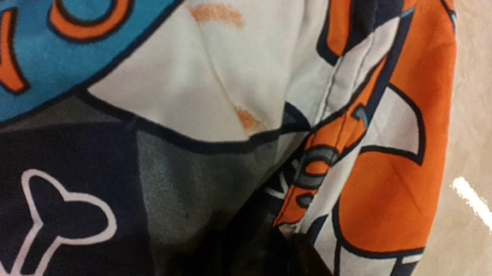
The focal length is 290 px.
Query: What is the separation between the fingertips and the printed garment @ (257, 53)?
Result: 66 mm
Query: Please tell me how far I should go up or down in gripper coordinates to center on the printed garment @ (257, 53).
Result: up by 61 mm
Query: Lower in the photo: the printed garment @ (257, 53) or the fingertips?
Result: the fingertips
